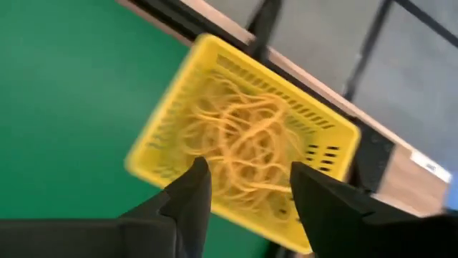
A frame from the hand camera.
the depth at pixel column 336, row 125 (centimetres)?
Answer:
20.2 centimetres
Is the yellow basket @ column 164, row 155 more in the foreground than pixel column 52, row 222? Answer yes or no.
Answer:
no
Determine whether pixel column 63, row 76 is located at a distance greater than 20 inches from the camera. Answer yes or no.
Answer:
no
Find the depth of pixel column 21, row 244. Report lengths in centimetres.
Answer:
3.4 centimetres
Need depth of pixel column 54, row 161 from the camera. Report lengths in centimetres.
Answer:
19.0 centimetres
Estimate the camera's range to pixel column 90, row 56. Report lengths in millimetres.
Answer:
205 millimetres
